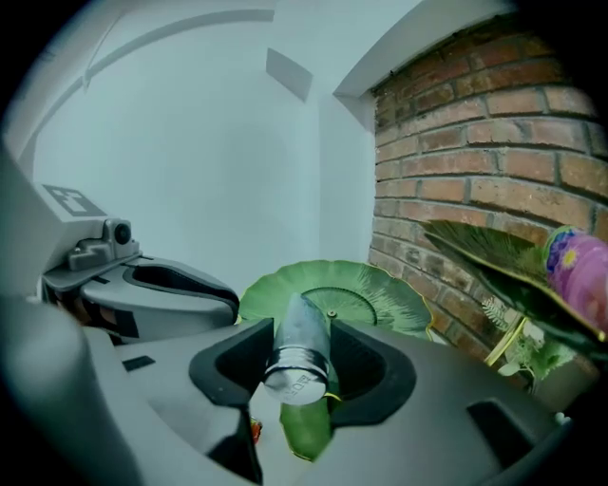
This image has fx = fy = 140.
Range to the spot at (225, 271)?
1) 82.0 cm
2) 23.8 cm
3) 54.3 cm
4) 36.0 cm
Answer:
3
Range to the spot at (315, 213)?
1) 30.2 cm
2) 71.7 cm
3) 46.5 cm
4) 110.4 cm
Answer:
3
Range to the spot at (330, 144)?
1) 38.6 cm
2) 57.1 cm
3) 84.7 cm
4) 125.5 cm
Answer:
1
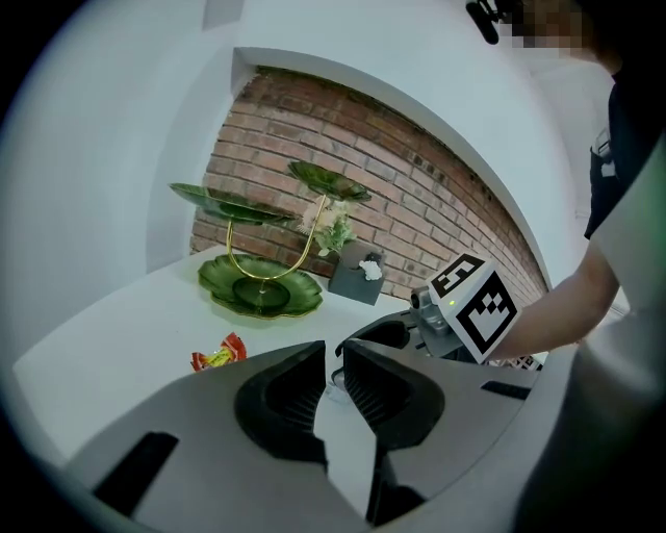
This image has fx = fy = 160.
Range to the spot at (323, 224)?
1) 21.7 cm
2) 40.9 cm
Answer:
2
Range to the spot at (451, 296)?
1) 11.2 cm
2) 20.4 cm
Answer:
1
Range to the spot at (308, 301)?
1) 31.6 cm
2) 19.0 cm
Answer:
1
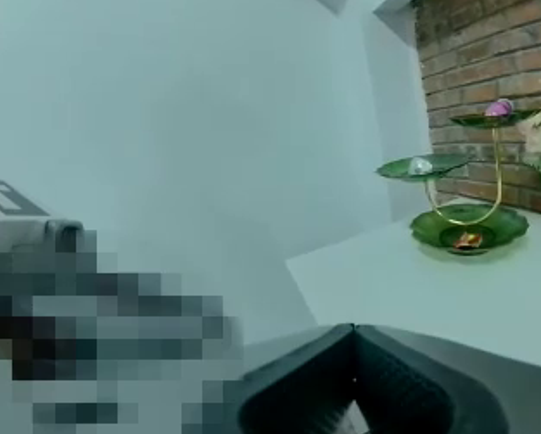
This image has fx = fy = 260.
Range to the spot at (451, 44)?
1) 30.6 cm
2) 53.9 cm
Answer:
2
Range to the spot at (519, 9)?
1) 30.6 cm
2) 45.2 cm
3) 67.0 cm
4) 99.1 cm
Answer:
1
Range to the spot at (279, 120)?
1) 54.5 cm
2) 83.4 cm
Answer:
2
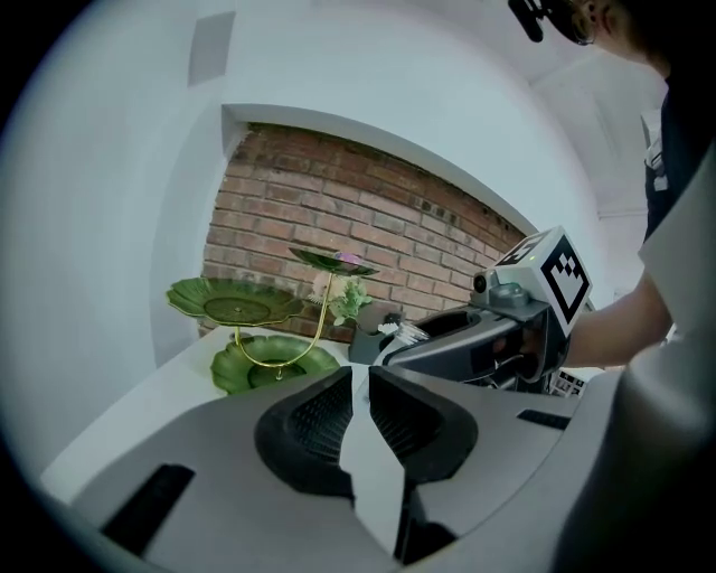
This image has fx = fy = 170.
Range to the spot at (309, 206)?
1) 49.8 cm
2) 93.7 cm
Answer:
1
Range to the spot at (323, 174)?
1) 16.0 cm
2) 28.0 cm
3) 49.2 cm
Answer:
3
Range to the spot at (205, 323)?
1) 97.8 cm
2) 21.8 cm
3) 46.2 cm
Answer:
3
